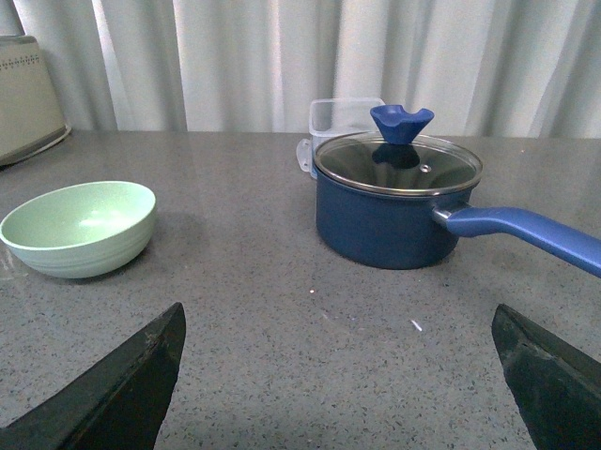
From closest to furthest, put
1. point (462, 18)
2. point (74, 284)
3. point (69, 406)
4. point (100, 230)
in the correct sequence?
point (69, 406) → point (74, 284) → point (100, 230) → point (462, 18)

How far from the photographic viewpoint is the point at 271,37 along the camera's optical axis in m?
0.693

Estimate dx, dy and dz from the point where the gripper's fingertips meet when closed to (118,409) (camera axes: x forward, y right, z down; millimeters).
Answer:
(-31, -42, 11)

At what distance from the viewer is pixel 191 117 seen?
30.75 inches

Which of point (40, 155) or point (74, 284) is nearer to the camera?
point (74, 284)

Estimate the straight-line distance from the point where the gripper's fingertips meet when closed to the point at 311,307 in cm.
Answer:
23.3

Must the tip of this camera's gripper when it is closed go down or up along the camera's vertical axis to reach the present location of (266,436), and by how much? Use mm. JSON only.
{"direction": "down", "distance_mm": 106}

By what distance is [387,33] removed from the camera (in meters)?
0.667

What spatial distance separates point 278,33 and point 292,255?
481 millimetres

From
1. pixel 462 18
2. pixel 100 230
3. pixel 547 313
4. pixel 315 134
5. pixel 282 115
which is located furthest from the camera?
pixel 282 115

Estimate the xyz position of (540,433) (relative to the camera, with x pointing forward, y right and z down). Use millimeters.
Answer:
(83, 54, 46)

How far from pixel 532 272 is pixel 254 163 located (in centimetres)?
43.2

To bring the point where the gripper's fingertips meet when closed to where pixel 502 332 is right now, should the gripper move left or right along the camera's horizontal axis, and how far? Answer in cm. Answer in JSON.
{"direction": "right", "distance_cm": 4.4}

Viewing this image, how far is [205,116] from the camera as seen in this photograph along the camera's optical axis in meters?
0.779

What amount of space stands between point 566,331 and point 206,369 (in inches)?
11.40

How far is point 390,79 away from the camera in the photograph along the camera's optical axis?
0.717m

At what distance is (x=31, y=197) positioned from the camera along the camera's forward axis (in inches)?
20.53

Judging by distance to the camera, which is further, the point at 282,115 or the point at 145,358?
the point at 282,115

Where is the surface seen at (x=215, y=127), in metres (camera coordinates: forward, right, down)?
(0.790, -0.181, -0.217)

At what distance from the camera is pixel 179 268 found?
0.376m

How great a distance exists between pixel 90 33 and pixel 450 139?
0.733 meters

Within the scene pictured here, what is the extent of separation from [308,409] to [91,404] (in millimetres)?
206

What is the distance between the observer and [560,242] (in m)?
0.246

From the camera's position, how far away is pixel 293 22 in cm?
66.5

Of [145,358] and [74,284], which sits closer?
[145,358]

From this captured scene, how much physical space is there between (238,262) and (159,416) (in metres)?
0.301

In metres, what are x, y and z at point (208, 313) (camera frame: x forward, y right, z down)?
(0.322, -0.080, 0.072)
